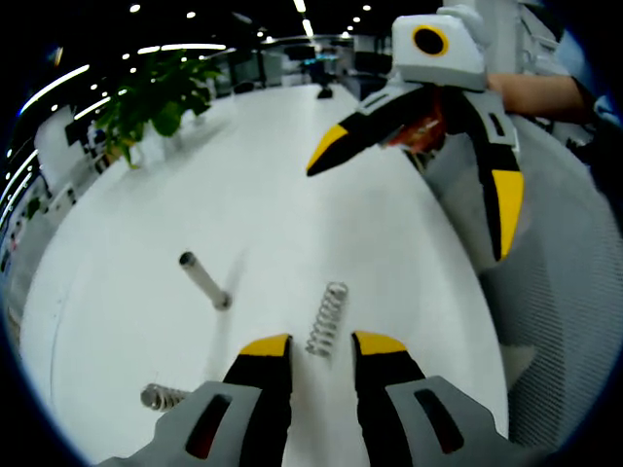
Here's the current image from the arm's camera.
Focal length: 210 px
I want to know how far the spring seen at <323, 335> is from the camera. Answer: 129 mm.
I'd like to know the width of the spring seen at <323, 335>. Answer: 16 mm.
